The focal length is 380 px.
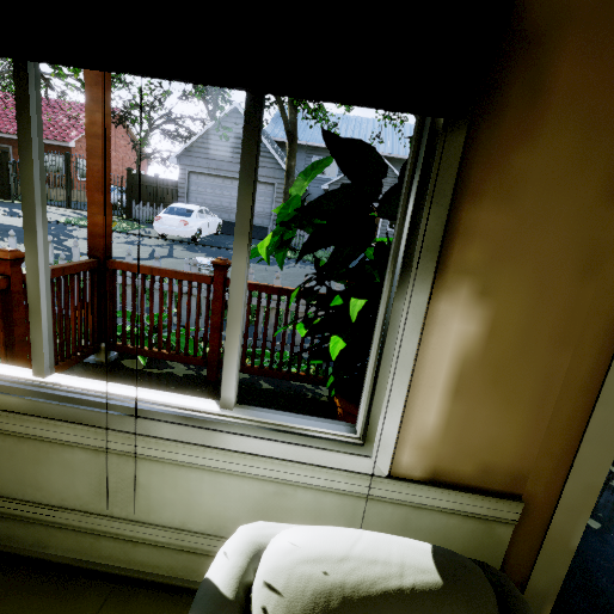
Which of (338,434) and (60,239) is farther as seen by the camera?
(60,239)

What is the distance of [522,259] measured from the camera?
1.17 m

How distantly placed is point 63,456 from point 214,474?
1.98ft

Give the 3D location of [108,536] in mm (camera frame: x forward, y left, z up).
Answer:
(1586, 824, -957)

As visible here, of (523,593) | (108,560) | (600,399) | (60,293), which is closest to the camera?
(600,399)

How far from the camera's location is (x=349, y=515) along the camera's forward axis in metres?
1.44

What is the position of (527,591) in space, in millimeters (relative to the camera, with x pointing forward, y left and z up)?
(1445, -864, -1116)

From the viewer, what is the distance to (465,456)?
1.35 meters

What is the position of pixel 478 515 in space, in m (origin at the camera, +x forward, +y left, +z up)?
(1.37, -0.63, -0.77)

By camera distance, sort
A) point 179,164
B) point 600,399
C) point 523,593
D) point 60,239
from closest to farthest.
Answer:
point 600,399 < point 523,593 < point 60,239 < point 179,164

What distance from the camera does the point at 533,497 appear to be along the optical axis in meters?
1.36

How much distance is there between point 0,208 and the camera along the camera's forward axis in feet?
60.7

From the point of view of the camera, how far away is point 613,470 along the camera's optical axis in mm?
2868

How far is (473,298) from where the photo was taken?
1.21 m

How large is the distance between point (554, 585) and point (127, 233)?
18177 mm

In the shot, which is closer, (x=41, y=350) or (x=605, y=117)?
(x=605, y=117)

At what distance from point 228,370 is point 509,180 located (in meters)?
1.11

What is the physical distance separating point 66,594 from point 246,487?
33.8 inches

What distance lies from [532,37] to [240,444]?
61.1 inches

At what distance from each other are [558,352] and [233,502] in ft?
4.24

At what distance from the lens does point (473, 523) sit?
1.39 meters

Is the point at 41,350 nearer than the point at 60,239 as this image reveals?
Yes

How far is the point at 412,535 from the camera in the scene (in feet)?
4.70
